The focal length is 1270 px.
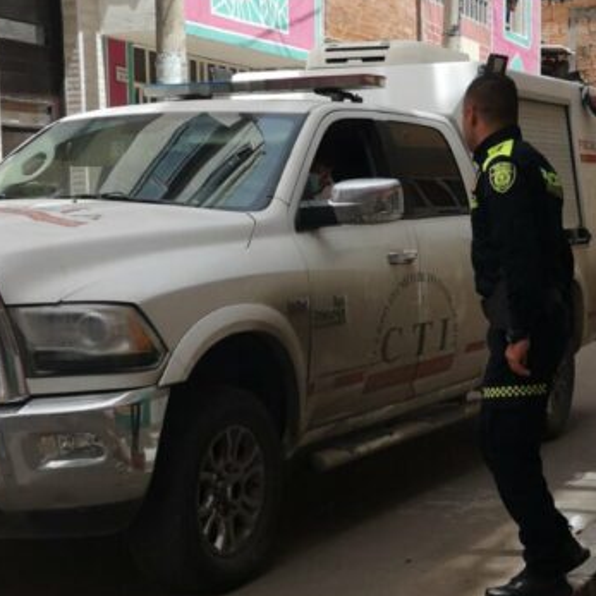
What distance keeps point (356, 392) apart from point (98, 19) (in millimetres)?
8167

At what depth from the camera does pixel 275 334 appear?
5.45 m

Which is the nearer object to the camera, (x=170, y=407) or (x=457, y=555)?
(x=170, y=407)

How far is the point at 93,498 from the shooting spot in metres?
4.62

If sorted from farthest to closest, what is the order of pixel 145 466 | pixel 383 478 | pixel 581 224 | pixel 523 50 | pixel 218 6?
pixel 523 50 > pixel 218 6 > pixel 581 224 > pixel 383 478 > pixel 145 466

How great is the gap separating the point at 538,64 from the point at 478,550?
24.9 metres

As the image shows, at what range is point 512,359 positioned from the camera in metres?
4.53

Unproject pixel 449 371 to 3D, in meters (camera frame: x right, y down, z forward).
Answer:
(0.84, 0.41, 7.06)

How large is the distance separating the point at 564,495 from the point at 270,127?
2.71 metres

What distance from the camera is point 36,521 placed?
4.63 meters

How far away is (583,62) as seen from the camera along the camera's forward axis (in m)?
36.7

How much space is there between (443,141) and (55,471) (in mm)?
3724

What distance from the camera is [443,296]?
6.96 m

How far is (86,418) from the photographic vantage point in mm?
4577

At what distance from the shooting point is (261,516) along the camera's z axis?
5.42m

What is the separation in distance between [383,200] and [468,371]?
1817 millimetres

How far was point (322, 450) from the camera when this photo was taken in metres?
5.98

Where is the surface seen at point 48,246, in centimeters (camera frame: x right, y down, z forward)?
(-93, -19, 478)

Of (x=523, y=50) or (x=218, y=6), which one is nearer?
(x=218, y=6)

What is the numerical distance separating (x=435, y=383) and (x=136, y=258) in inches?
97.6

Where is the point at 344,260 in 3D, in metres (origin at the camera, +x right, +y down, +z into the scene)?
(0.22, -0.18, 6.05)

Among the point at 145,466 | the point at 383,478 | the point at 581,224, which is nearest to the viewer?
the point at 145,466

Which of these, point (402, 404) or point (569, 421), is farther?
point (569, 421)
